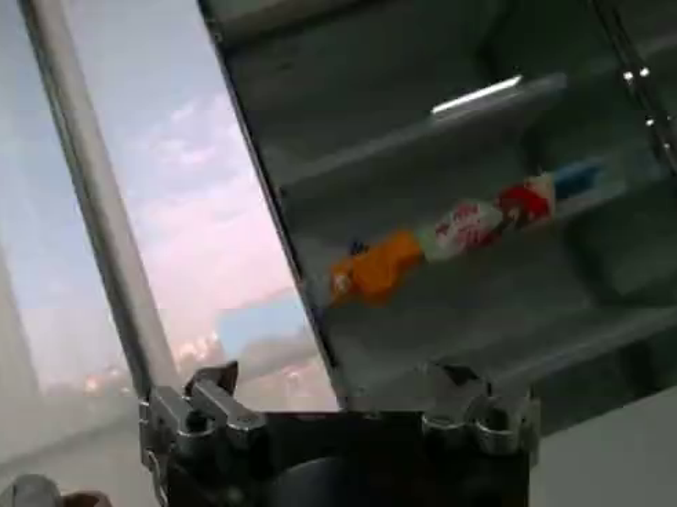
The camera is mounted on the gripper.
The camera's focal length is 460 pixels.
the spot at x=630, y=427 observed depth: 0.57 meters.
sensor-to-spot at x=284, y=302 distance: 1.69 meters.
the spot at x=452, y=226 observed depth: 1.21 meters.
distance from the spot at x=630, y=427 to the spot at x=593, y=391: 1.05 meters.
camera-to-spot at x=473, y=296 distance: 1.55 meters.
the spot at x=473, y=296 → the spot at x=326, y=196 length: 0.59 meters.
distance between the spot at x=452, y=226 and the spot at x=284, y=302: 0.74 meters.
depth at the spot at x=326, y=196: 1.52 meters.
